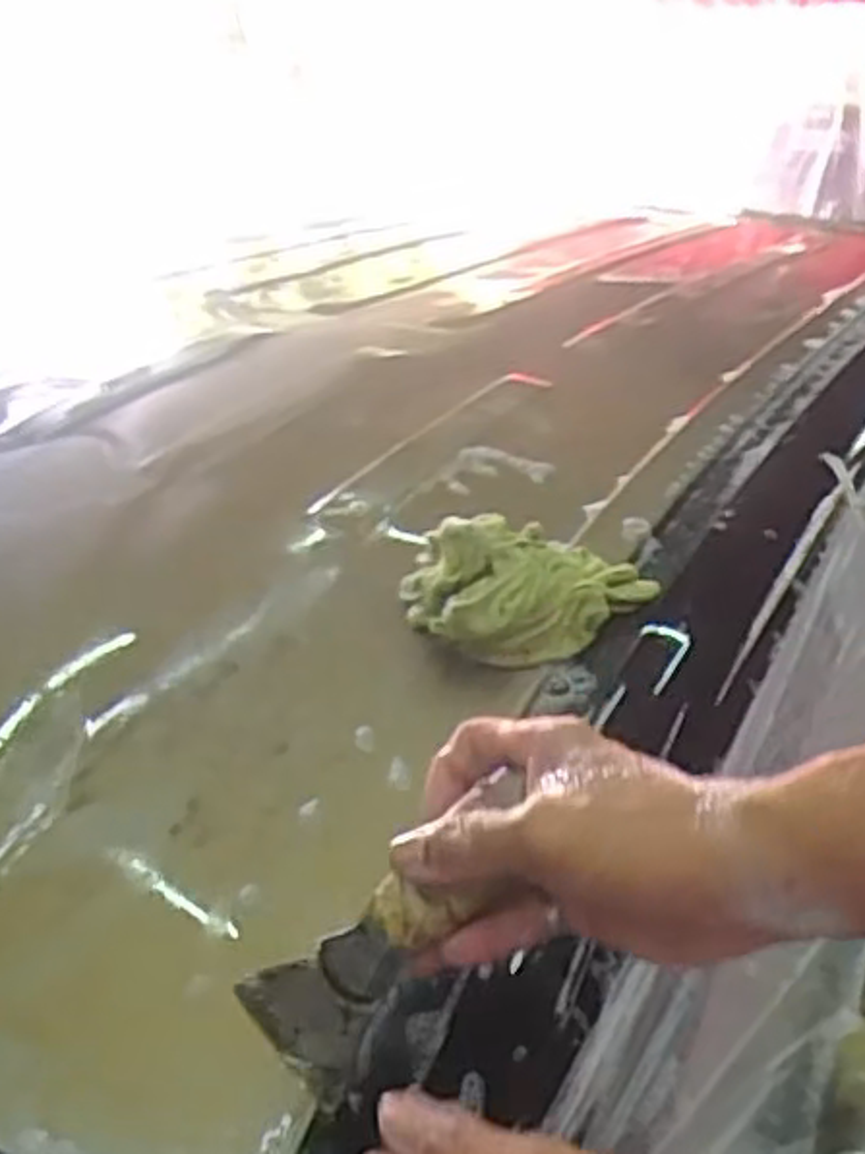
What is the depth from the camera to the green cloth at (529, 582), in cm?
66.6
